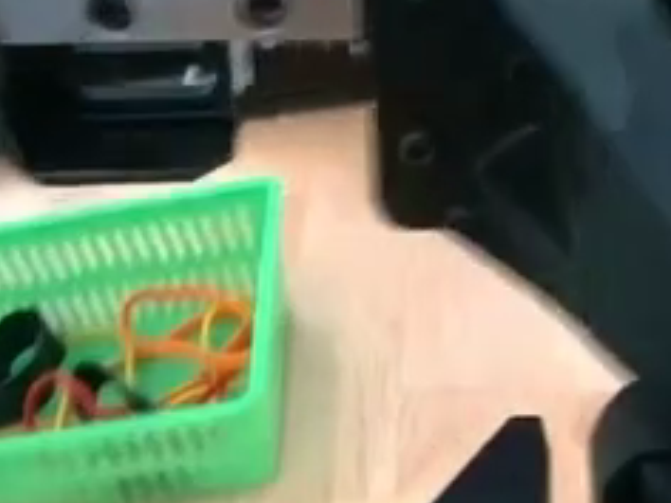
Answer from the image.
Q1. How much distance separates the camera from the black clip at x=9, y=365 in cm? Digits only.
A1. 39.0

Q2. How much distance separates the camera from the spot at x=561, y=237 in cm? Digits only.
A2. 10.6

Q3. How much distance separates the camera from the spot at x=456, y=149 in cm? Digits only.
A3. 12.6

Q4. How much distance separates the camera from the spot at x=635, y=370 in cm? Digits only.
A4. 9.4

